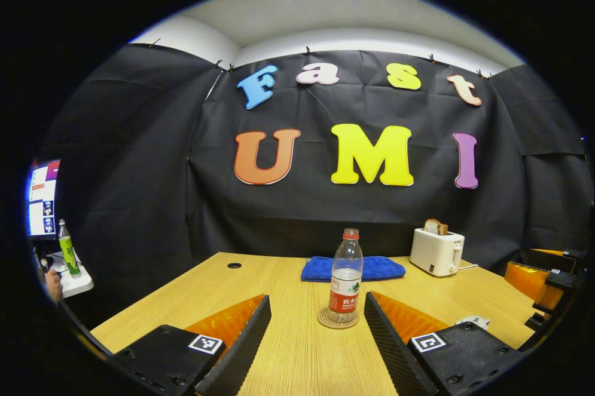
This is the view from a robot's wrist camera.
[request] After flipping this image so top swaps with bottom, is the white toaster on the left or right?
[reply] right
[request] Rotate the picture 90 degrees anticlockwise: which edge, bottom or top, is the white toaster now closer to?
[reply] top
